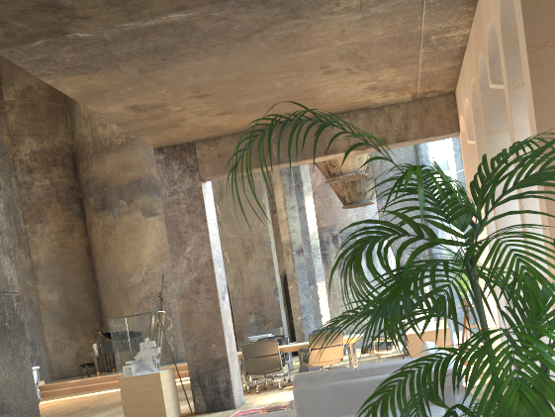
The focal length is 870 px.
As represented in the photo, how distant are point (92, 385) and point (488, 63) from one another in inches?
710

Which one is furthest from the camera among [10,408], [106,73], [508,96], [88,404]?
[88,404]

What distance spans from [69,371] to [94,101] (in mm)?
18774

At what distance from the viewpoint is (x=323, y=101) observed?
11629 millimetres

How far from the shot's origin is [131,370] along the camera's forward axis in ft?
72.0

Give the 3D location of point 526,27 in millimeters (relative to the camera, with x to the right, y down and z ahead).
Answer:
(1708, -1209, 6335)

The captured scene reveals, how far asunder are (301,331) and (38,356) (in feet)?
37.0

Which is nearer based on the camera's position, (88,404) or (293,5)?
(293,5)

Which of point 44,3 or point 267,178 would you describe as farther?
point 267,178

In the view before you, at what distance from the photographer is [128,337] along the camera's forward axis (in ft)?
129

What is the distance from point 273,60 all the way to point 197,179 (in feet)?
11.5

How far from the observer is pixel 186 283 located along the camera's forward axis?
12.6 metres

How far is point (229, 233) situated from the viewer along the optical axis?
64.5ft

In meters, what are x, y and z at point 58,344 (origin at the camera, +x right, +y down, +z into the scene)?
(-6.90, 4.21, 27.13)

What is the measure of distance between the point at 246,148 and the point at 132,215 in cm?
2438

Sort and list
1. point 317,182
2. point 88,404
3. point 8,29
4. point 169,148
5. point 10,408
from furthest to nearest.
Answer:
point 317,182, point 88,404, point 169,148, point 8,29, point 10,408

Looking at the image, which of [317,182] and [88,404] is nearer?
[88,404]

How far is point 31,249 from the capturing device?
27.4 metres

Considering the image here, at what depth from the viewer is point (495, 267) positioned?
2.42m

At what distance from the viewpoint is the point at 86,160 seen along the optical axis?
1097 inches

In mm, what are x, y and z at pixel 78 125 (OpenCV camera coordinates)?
(-6183, -2504, 28110)

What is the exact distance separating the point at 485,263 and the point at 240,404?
34.9ft

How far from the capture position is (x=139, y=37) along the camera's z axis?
8215mm
